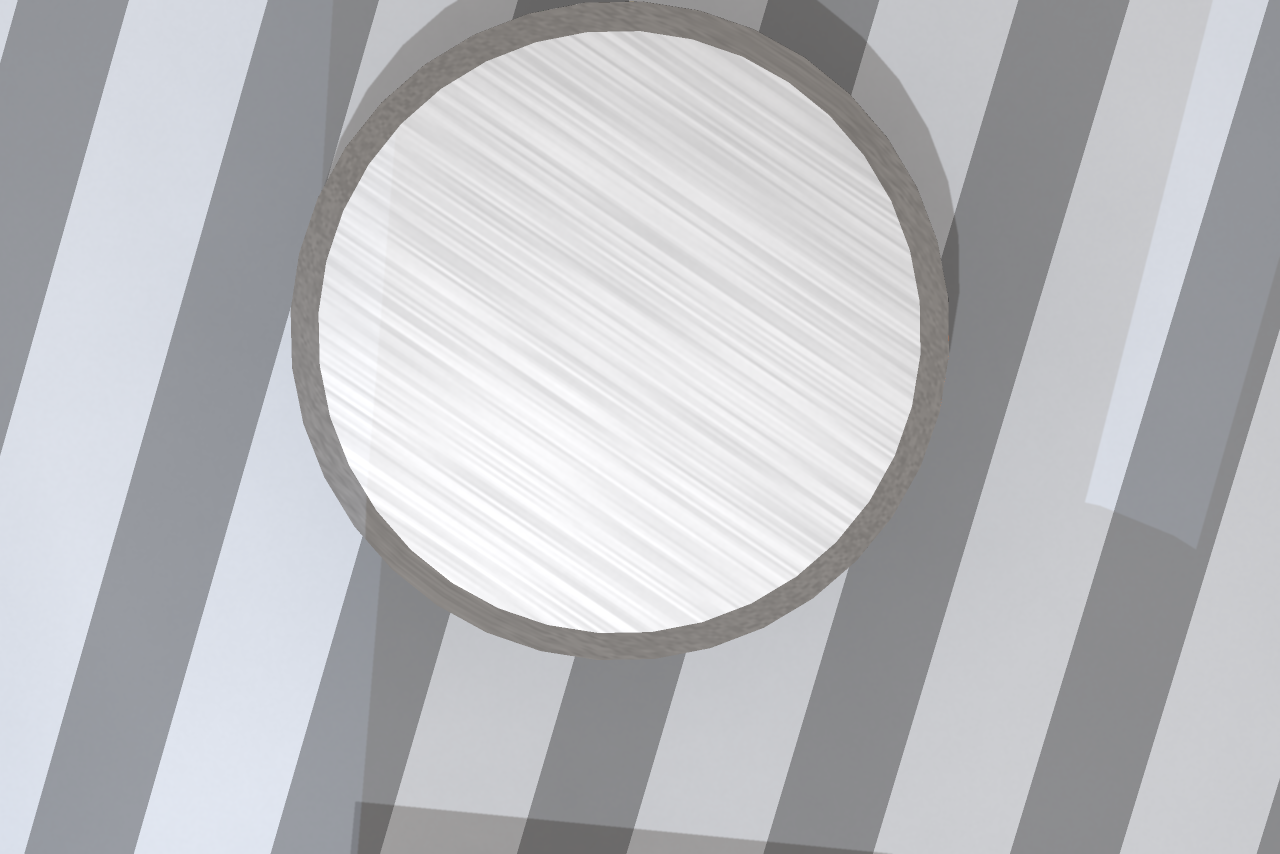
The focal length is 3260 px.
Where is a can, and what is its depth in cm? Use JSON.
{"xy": [619, 330], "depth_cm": 41.6}
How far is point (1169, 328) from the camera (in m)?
0.451
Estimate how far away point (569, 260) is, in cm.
41.5
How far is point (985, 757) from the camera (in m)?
0.454
